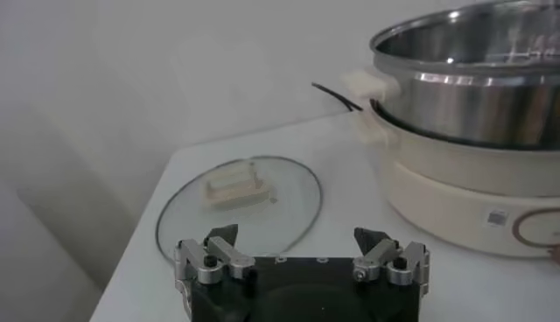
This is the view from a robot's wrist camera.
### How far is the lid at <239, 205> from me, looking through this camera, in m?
0.467 meters

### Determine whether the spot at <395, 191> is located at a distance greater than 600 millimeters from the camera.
no

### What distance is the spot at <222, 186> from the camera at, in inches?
18.2 inches

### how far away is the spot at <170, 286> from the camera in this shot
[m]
0.361 meters

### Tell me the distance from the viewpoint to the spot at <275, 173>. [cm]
52.2 centimeters

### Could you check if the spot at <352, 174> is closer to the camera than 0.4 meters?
no

